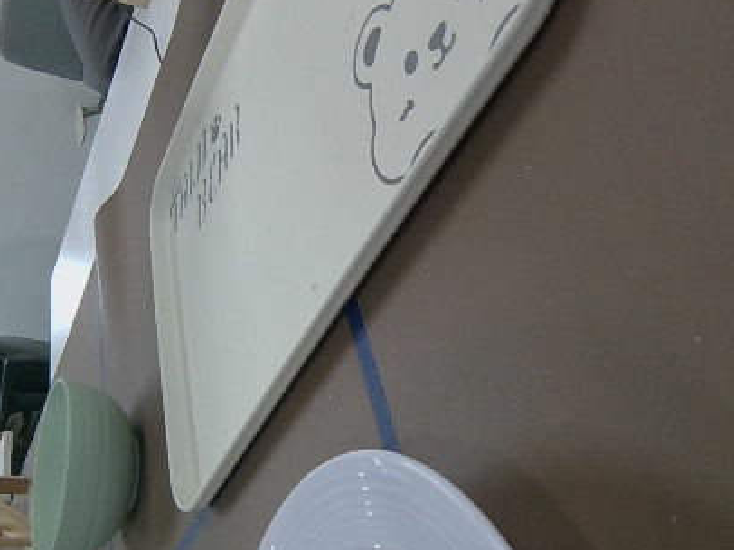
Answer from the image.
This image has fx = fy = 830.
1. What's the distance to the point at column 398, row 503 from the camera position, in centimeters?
23 cm
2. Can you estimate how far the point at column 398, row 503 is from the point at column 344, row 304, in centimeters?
13 cm
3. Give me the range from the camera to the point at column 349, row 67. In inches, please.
15 in
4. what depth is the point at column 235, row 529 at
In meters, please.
0.43 m
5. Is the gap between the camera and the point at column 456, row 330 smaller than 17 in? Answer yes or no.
Yes
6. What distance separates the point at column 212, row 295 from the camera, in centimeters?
50 cm
